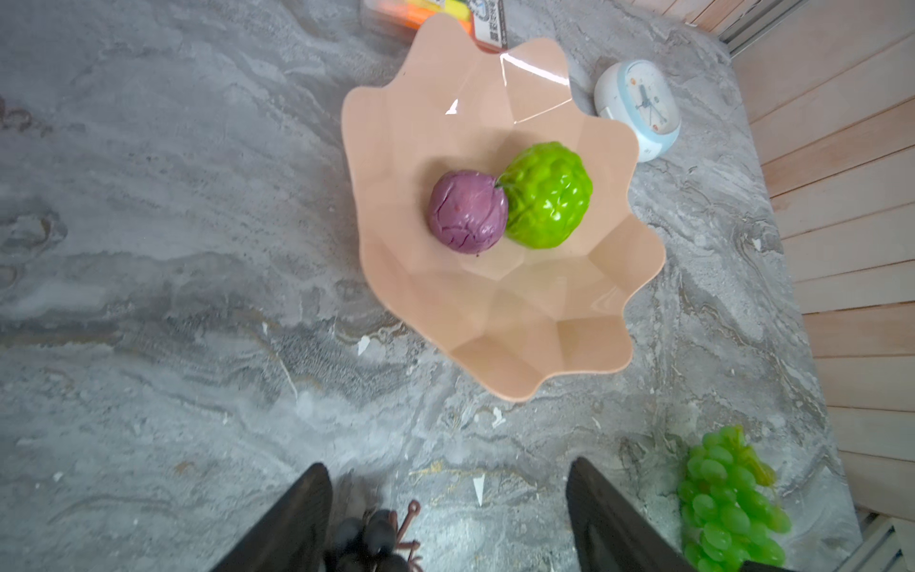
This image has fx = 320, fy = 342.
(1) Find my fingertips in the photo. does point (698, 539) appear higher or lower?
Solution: In the photo, point (698, 539) appears lower than the fingertips.
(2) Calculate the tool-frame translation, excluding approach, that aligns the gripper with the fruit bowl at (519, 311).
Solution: Go 6.0 cm right and 3.9 cm down.
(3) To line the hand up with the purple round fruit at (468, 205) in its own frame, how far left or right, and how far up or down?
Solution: Shift 1.6 cm right and 4.1 cm up.
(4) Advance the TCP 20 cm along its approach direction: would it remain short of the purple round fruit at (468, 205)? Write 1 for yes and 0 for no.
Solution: 0
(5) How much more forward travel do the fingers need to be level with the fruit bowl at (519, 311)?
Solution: That'd be 16.3 cm.
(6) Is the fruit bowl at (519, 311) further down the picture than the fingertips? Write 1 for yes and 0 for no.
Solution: 0.
